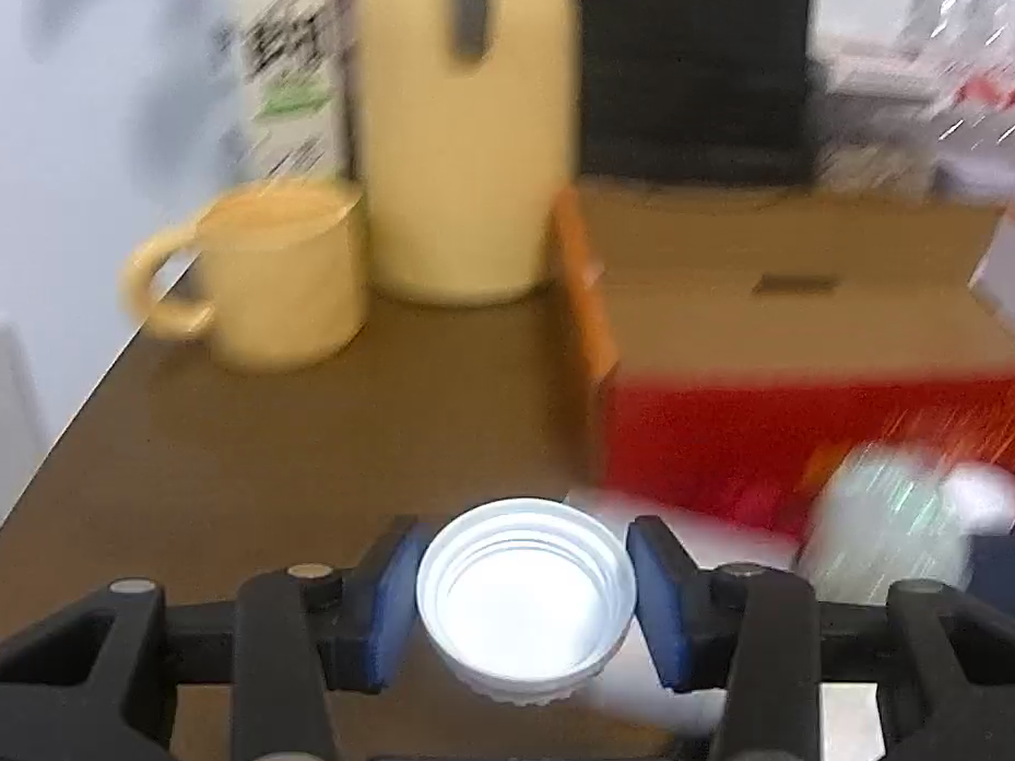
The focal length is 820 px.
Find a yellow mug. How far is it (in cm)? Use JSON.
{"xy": [282, 253], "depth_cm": 41.4}
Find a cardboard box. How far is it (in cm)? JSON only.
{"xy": [750, 337], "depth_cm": 47.5}
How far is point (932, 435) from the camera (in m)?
0.318
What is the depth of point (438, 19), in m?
0.426
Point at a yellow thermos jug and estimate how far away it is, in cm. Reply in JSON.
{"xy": [464, 11], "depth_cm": 40.4}
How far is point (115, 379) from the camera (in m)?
0.427
